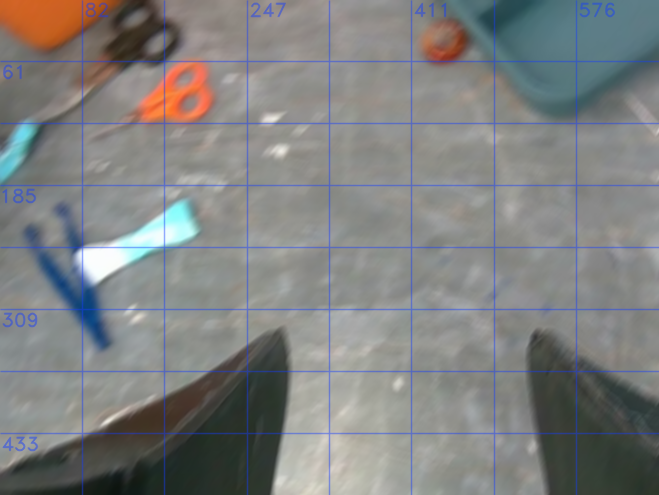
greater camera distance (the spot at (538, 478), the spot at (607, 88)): The spot at (607, 88).
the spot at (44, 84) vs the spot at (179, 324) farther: The spot at (44, 84).
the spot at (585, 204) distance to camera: 31.0 cm.
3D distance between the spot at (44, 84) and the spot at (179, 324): 22.1 cm.
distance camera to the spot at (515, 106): 34.3 cm.
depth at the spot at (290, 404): 32.9 cm.
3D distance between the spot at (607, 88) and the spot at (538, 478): 20.3 cm.
